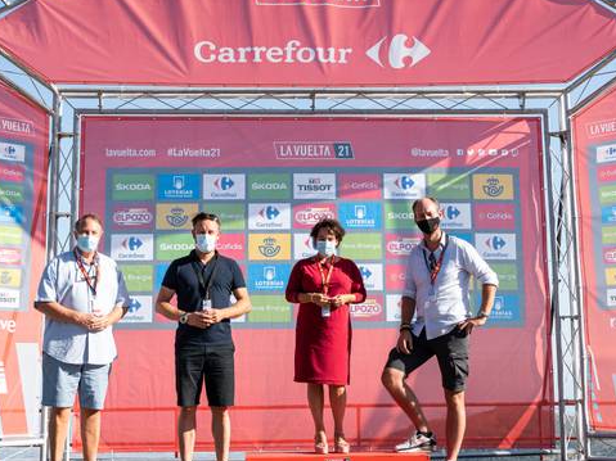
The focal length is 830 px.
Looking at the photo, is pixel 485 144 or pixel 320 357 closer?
pixel 320 357

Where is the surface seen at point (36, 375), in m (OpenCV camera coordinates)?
(-2.16, 1.16, 6.59)

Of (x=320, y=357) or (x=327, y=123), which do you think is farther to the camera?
(x=327, y=123)

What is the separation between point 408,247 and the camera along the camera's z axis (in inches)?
284

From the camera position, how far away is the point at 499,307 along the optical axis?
7.20 metres

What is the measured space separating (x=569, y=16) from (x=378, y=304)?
113 inches

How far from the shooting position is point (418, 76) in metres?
6.91

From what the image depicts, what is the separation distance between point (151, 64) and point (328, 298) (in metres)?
2.78

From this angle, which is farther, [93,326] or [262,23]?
[262,23]

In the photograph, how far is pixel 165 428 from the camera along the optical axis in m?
6.96

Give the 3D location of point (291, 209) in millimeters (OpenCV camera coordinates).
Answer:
(-146, -179, 7204)

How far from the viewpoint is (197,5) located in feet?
22.3

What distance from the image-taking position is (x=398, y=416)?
704cm

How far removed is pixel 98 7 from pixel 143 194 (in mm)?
1595

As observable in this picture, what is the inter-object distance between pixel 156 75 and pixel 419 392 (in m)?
3.48

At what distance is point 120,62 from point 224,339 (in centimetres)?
291

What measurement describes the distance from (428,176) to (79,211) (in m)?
3.04

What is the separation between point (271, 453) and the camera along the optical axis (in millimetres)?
4868

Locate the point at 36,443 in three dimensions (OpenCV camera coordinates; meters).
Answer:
(-2.10, 1.65, 6.42)

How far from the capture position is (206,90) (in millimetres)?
7233

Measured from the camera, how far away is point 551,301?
7.18 m
